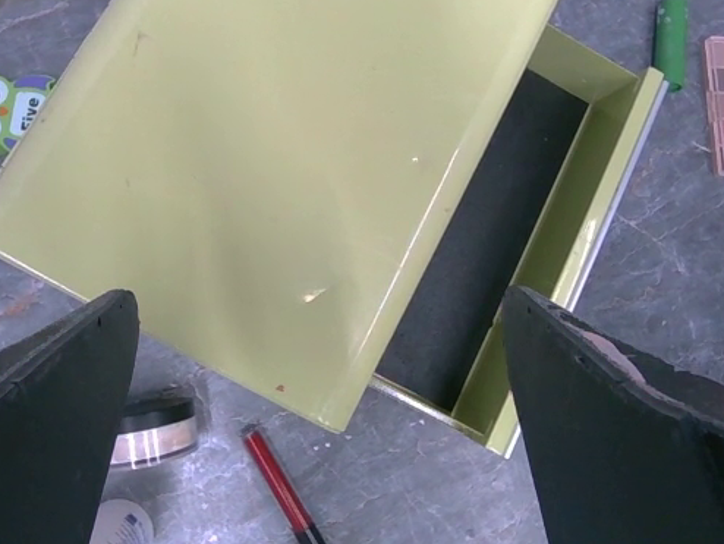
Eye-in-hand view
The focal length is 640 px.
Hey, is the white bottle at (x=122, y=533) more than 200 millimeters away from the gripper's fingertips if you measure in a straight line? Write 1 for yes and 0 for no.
1
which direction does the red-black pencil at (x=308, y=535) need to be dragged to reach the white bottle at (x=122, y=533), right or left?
left
